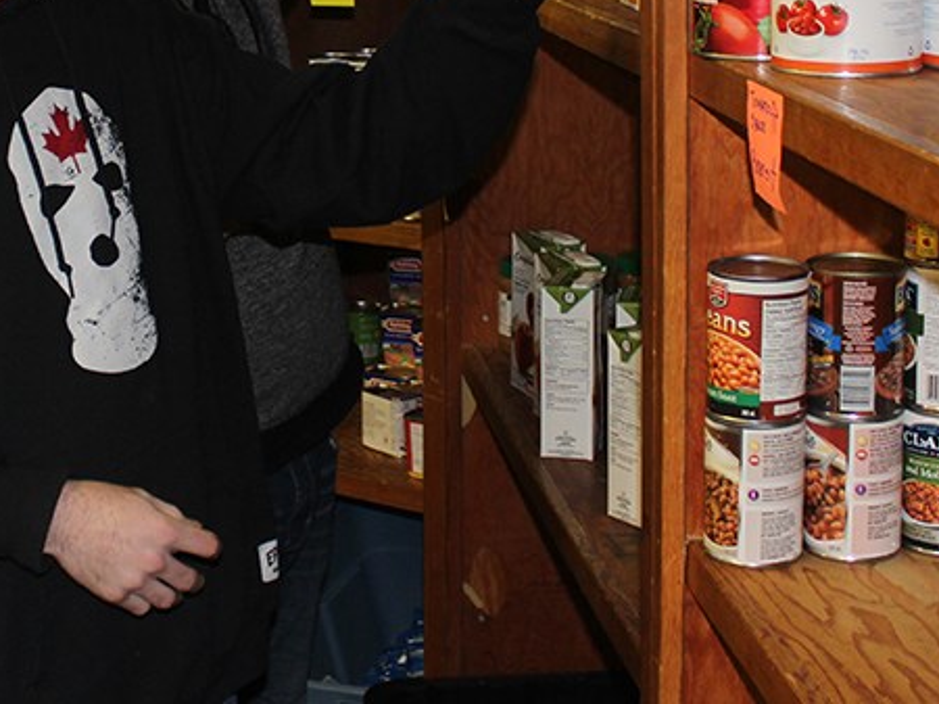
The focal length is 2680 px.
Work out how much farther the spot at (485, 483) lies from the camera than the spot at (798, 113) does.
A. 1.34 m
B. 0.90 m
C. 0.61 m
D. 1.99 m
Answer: A.
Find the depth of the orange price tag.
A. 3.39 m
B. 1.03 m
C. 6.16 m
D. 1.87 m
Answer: D.
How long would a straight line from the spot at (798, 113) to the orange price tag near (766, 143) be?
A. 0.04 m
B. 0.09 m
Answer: A.
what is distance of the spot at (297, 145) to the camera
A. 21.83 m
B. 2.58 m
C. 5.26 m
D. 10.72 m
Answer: B.
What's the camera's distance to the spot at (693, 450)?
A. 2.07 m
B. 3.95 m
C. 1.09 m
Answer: A.
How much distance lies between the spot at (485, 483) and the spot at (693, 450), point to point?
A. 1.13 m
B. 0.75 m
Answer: A.
